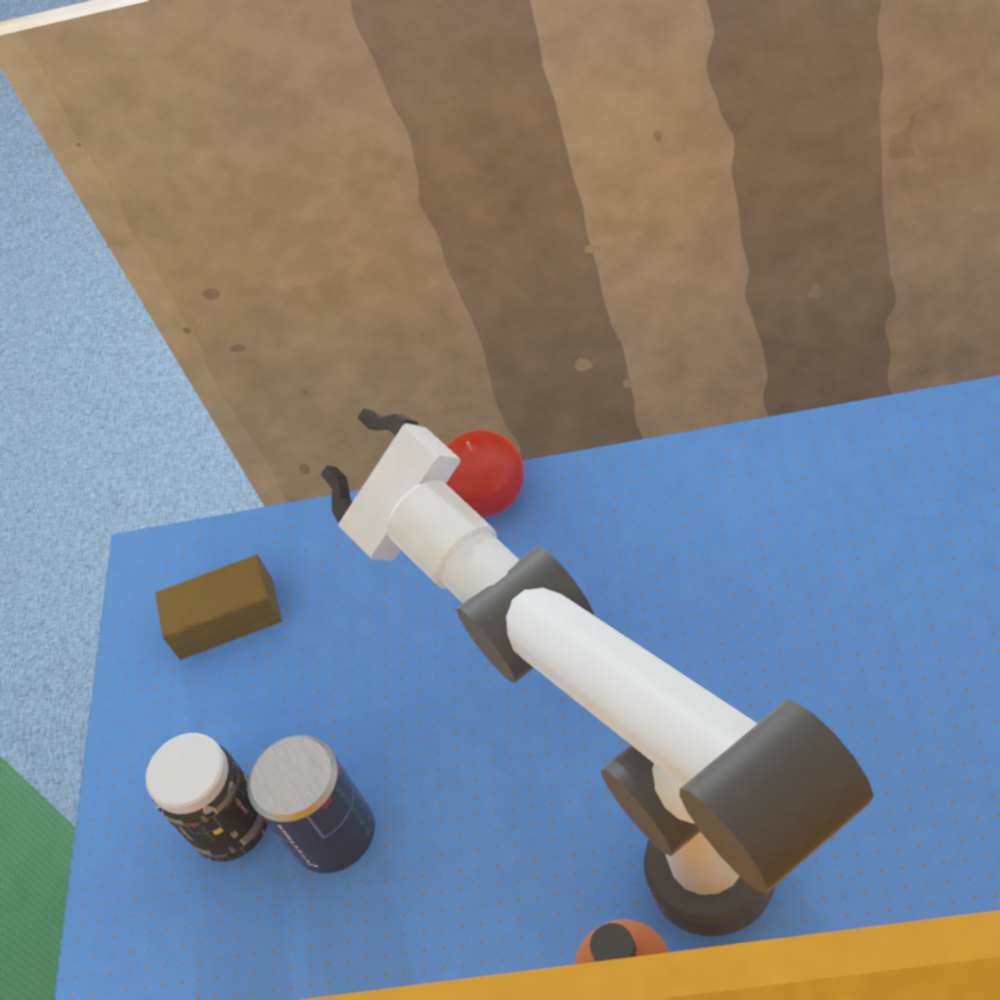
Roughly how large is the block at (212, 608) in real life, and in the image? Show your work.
Real size ≈ 10.6 cm
Endpoints: (161, 628), (273, 586)
Size in the image = √((273 - 161)² + (628 - 586)²) = 120 px
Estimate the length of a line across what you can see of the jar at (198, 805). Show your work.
Real size ≈ 6.8 cm
Endpoints: (175, 827), (240, 767)
Size in the image = √((240 - 175)² + (827 - 767)²) = 88 px
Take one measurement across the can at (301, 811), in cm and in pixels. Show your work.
Real size ≈ 7.1 cm
Endpoints: (275, 832), (349, 776)
Size in the image = √((349 - 275)² + (832 - 776)²) = 93 px
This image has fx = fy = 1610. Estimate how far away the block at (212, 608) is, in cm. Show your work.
Distance from the camera = focal length × real size / size in the image = 1610 × 10.6 / 120 = 142.2 cm
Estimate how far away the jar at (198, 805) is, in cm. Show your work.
Distance from the camera = focal length × real size / size in the image = 1610 × 6.8 / 88 = 124.4 cm
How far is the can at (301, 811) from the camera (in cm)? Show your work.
Distance from the camera = focal length × real size / size in the image = 1610 × 7.1 / 93 = 122.9 cm
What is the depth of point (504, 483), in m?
1.452
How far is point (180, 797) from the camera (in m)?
1.273
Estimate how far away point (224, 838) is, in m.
1.317
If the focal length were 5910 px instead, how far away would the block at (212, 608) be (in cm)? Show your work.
Distance from the camera = focal length × real size / size in the image = 5910 × 10.6 / 120 = 522.0 cm
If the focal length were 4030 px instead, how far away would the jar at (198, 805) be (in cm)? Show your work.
Distance from the camera = focal length × real size / size in the image = 4030 × 6.8 / 88 = 311.4 cm
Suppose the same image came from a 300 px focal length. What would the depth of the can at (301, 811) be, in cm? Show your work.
Distance from the camera = focal length × real size / size in the image = 300 × 7.1 / 93 = 22.9 cm
